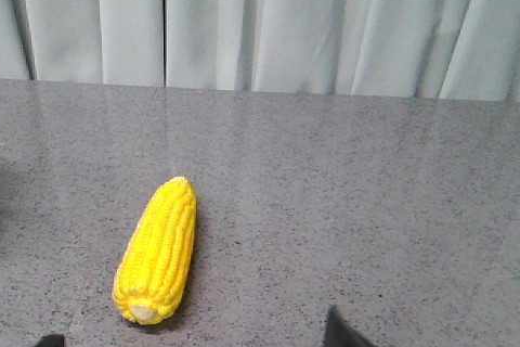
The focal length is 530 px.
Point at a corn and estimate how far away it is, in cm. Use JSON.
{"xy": [153, 268], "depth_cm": 38.3}
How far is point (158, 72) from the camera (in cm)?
76.7
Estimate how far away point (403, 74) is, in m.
0.739
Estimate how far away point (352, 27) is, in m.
0.708
